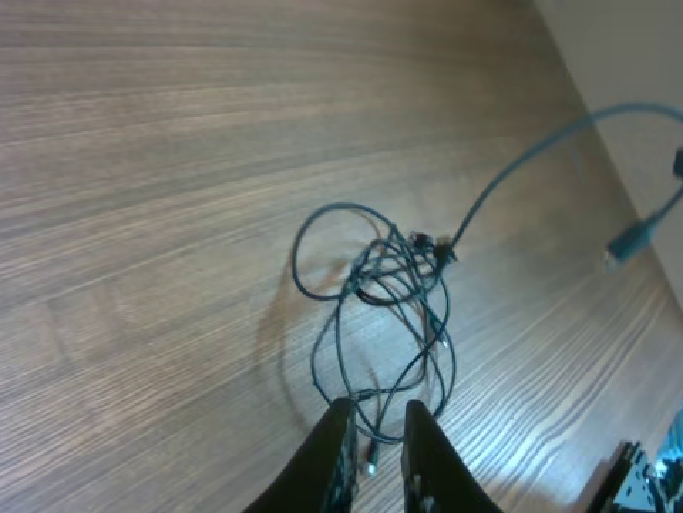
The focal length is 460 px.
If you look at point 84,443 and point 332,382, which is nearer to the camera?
point 84,443

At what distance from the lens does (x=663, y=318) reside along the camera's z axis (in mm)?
798

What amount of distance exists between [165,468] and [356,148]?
1.149ft

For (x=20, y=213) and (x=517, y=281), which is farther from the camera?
(x=517, y=281)

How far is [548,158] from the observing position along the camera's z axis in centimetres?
73.7

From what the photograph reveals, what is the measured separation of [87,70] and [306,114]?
0.641 feet

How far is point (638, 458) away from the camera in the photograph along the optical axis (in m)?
0.585

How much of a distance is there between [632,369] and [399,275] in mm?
472

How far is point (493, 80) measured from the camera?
71.8 centimetres

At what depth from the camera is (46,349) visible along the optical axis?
1.027ft

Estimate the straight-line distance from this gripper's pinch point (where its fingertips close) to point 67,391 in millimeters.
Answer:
289

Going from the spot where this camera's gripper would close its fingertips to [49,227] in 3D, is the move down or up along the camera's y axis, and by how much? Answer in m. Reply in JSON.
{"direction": "up", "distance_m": 0.054}

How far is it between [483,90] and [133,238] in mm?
552

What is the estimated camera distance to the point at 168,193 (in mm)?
387

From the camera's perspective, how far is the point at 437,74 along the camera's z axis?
2.095 ft

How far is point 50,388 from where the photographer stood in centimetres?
30.8

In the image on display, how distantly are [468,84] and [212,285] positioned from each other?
500 mm

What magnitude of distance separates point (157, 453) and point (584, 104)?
93.6 cm

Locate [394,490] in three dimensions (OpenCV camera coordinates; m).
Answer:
(0.048, 0.210, 0.410)

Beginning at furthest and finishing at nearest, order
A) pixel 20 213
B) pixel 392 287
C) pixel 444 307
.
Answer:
pixel 444 307, pixel 392 287, pixel 20 213

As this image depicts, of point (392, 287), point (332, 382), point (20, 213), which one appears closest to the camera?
point (20, 213)

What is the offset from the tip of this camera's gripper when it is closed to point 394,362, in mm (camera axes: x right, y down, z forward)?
(45, 70, 357)

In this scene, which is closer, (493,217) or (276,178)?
(276,178)

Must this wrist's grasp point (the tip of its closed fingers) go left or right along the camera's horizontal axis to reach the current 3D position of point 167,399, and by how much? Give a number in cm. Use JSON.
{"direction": "left", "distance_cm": 13.1}

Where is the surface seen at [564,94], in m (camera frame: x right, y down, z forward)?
(0.427, -0.310, 0.844)

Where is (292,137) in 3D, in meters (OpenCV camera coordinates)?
(-0.048, -0.119, 0.469)

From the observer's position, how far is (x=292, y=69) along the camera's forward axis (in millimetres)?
496
